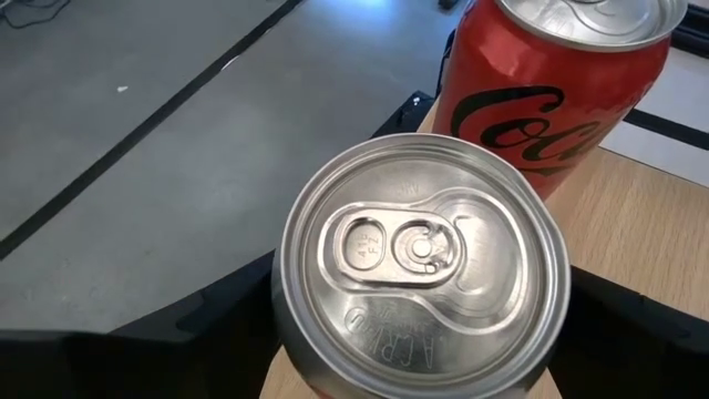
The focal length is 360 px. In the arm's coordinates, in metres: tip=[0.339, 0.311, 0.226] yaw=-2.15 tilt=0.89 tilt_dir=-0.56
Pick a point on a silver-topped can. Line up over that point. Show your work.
Silver-topped can: at (422, 272)
Going straight down, the gripper lands at: (391, 265)
Error right in the image ≈ 0.004 m
Error up in the image ≈ -0.014 m
Image right, in the arm's axes = (cos(yaw), sin(yaw)) = (cos(-2.15), sin(-2.15)) = (-0.547, -0.837)
Image up, in the arm's axes = (-sin(yaw), cos(yaw)) = (0.837, -0.547)
Move = error right × image right + error up × image up = 0.004 × (-0.547, -0.837) + (-0.014) × (0.837, -0.547) = (-0.014, 0.004) m
New position = tip + move = (0.339, 0.311) + (-0.014, 0.004) = (0.325, 0.315) m
Distance to move = √((-0.014)² + 0.004²) = 0.015 m
Lined up before moving (within 0.02 m)? 0.015 < 0.02, so yes
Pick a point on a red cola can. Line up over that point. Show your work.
Red cola can: at (557, 61)
Going straight down, the gripper lands at: (391, 265)
Error right in the image ≈ 0.046 m
Error up in the image ≈ 0.045 m
Image right, in the arm's axes = (cos(yaw), sin(yaw)) = (cos(-2.15), sin(-2.15)) = (-0.547, -0.837)
Image up, in the arm's axes = (-sin(yaw), cos(yaw)) = (0.837, -0.547)
Move = error right × image right + error up × image up = 0.046 × (-0.547, -0.837) + 0.045 × (0.837, -0.547) = (0.013, -0.063) m
New position = tip + move = (0.339, 0.311) + (0.013, -0.063) = (0.352, 0.248) m
Distance to move = √(0.013² + (-0.063)²) = 0.064 m
Lined up before moving (within 0.02 m)? 0.064 ≥ 0.02, so no
